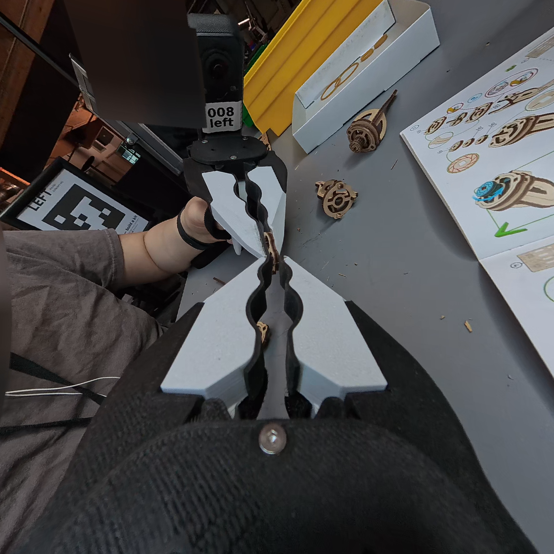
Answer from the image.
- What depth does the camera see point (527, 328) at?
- approximately 8.7 cm
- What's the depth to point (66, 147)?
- approximately 493.1 cm
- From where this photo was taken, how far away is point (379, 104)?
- approximately 26.2 cm
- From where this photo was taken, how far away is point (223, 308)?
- approximately 9.2 cm
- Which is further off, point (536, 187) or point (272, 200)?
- point (272, 200)
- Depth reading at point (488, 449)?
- approximately 8.5 cm
